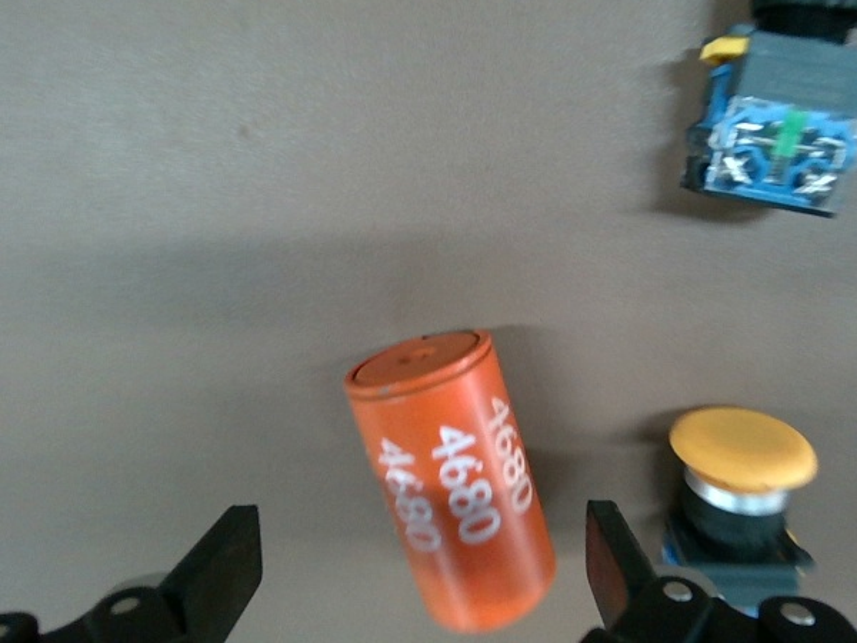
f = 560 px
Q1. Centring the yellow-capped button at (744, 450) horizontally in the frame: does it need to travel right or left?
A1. Left

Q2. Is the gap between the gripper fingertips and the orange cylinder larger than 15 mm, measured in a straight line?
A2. Yes

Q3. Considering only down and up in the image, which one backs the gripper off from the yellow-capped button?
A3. Down

